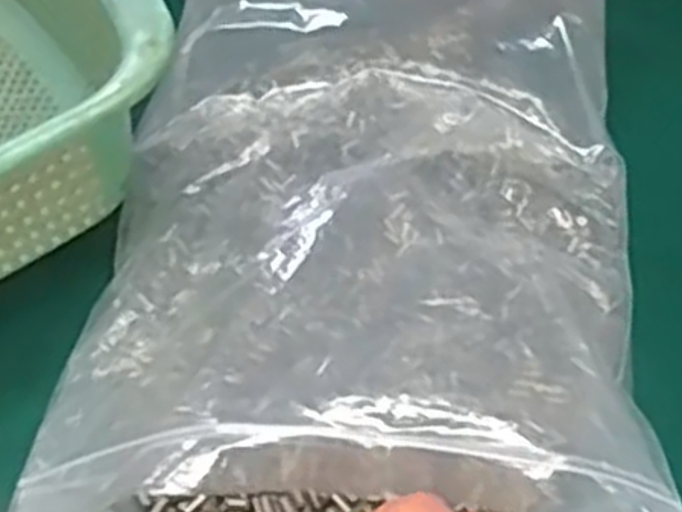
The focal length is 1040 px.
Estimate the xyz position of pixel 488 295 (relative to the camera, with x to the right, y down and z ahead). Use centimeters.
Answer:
(5.1, 1.4, 35.6)

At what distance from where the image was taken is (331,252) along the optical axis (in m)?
0.370

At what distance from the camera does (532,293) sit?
1.160 feet

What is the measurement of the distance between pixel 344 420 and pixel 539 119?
0.177 metres

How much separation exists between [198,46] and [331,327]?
126 mm

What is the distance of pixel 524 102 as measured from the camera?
16.19 inches

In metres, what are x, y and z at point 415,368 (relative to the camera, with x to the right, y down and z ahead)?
(0.025, 0.037, 0.344)

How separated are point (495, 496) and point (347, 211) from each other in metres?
0.117

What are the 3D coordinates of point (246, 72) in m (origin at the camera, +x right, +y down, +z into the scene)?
(-0.036, -0.071, 0.406)

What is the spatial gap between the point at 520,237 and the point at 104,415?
0.152 meters

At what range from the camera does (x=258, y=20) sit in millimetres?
399

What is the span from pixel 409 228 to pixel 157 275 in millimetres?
90

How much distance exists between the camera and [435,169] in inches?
14.91

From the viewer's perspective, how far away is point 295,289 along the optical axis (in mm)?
364

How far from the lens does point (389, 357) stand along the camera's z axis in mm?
348

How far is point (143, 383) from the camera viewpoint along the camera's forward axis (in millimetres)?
329

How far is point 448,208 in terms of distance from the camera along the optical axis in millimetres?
373

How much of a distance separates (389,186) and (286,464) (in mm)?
111
